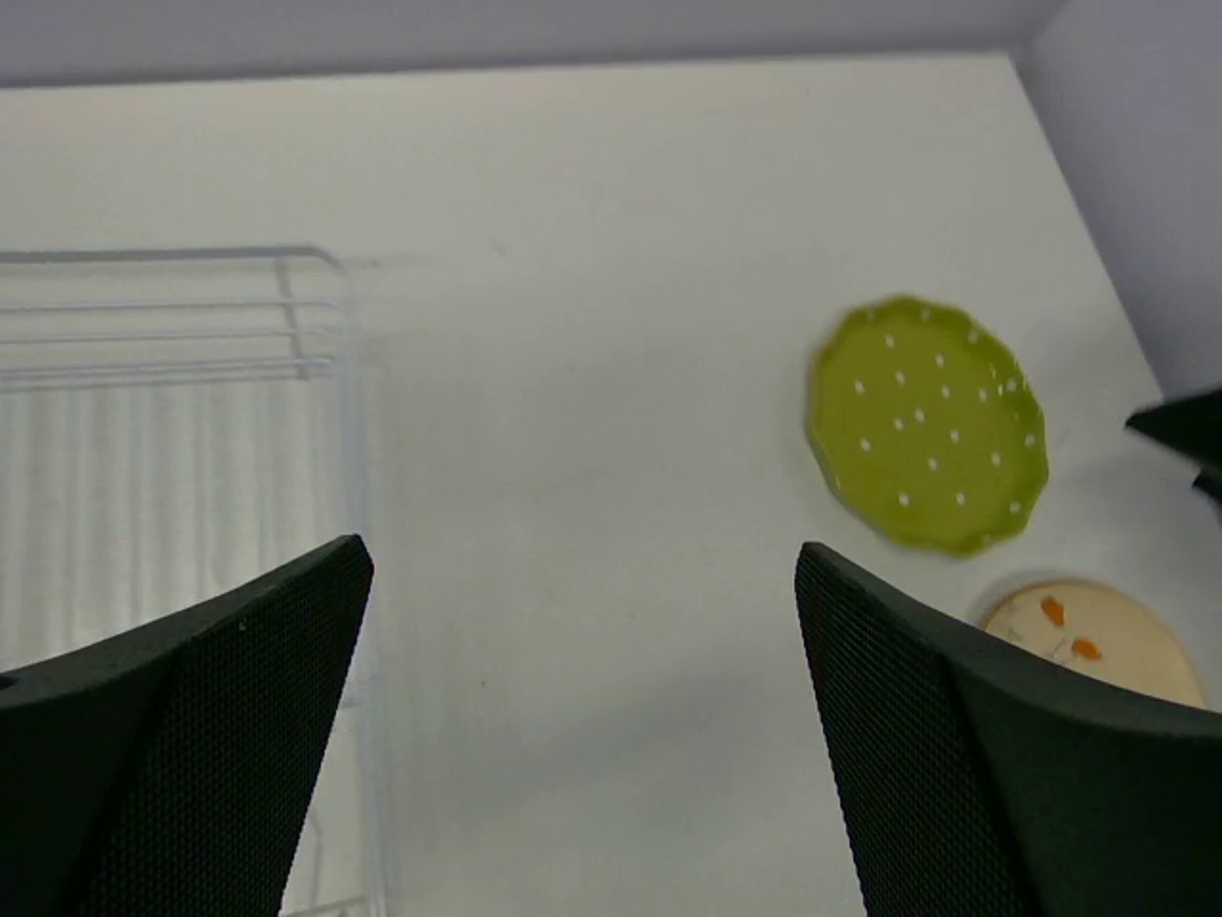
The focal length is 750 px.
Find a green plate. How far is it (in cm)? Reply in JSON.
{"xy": [930, 425], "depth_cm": 54.2}
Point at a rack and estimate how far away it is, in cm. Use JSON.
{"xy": [172, 421], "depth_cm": 42.2}
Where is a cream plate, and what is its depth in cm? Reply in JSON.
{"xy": [1089, 640], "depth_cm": 52.5}
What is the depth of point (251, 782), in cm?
10.3
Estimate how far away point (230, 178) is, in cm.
47.0
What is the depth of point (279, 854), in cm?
11.2
